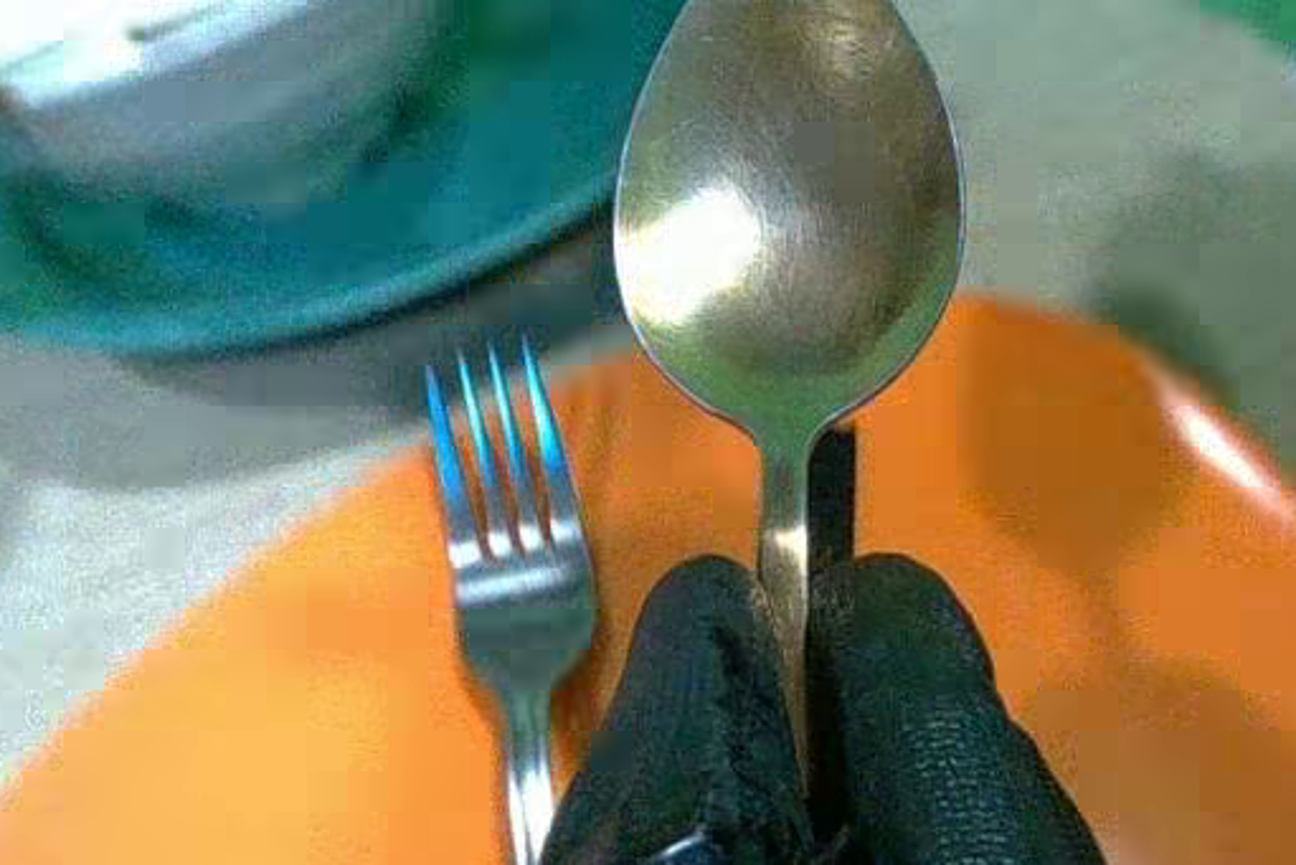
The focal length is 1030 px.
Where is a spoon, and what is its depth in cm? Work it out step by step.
Pixel: (784, 201)
Endpoints: (614, 249), (911, 360)
Apparent size = √((911 − 614)² + (360 − 249)²) = 317 px
True size ≈ 3.9 cm
Depth = focal length × true size ÷ apparent size = 1030 × 3.9 ÷ 317 = 12.7 cm
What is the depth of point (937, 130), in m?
0.120
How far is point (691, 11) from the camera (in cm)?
12.4
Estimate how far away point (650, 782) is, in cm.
6.4
